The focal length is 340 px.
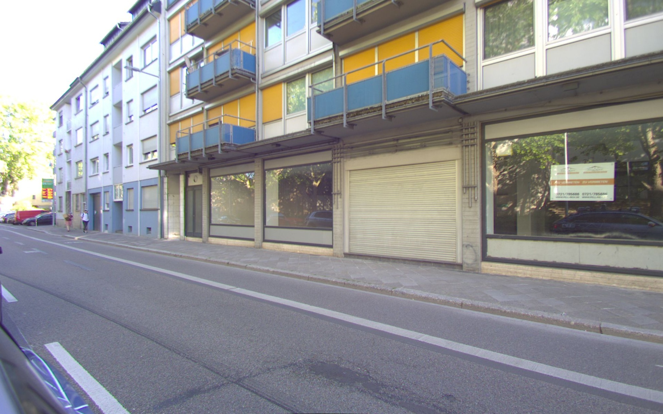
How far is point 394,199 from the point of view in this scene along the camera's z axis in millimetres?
9373

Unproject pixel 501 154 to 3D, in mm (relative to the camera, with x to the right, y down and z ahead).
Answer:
(4002, -1142, 7884)

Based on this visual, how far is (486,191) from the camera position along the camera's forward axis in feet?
25.4

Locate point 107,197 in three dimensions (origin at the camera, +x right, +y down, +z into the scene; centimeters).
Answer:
(-1623, -60, 2557)

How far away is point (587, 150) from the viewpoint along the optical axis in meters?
11.3

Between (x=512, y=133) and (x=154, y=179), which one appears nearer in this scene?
(x=512, y=133)

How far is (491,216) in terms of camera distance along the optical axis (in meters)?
8.05

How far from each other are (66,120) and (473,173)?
3999cm

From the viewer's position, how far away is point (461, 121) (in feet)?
26.6

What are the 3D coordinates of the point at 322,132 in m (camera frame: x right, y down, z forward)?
(-0.10, -1.98, 9.60)

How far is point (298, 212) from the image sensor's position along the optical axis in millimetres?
20047

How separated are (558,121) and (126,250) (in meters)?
16.2

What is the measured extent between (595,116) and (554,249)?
8.45 feet

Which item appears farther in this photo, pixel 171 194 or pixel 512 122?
pixel 171 194

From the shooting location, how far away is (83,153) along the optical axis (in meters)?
29.6

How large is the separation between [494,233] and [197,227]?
43.0ft

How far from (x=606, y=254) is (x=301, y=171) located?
9644 millimetres

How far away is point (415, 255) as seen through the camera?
8965mm

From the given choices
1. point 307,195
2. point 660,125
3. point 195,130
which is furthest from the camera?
point 307,195

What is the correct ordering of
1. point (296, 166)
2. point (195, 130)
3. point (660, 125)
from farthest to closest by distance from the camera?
point (195, 130) → point (296, 166) → point (660, 125)

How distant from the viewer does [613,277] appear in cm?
629

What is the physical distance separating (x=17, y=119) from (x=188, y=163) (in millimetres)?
90276
